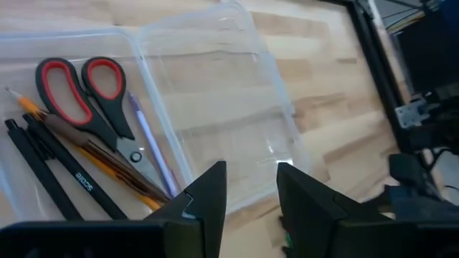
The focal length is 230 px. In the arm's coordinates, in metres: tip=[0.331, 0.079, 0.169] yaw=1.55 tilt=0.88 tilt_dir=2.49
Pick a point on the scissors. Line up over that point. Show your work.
Scissors: at (118, 139)
Spot straight below the gripper: (150, 191)
Gap right in the image ≈ -0.036 m
Gap up in the image ≈ 0.048 m
Image right, in the arm's axes = (cos(yaw), sin(yaw)) = (cos(1.55), sin(1.55)) = (0.021, 1.000)
Image up, in the arm's axes = (-sin(yaw), cos(yaw)) = (-1.000, 0.021)
Move = gap right × image right + gap up × image up = -0.036 × (0.021, 1.000) + 0.048 × (-1.000, 0.021) = (-0.049, -0.035) m
Target = tip + move = (0.331, 0.079) + (-0.049, -0.035) = (0.282, 0.044) m
Distance to move = √((-0.049)² + (-0.035)²) = 0.060 m
Lined up already (within 0.02 m)? 0.060 ≥ 0.02, so no
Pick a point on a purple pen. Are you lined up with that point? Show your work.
Purple pen: at (168, 176)
Spot straight below the gripper: (150, 191)
Gap right in the image ≈ 0.018 m
Gap up in the image ≈ 0.016 m
Image right, in the arm's axes = (cos(yaw), sin(yaw)) = (cos(1.55), sin(1.55)) = (0.021, 1.000)
Image up, in the arm's axes = (-sin(yaw), cos(yaw)) = (-1.000, 0.021)
Move = gap right × image right + gap up × image up = 0.018 × (0.021, 1.000) + 0.016 × (-1.000, 0.021) = (-0.016, 0.018) m
Target = tip + move = (0.331, 0.079) + (-0.016, 0.018) = (0.315, 0.097) m
Distance to move = √((-0.016)² + 0.018²) = 0.024 m
Lined up (within 0.02 m)? 0.024 ≥ 0.02, so no
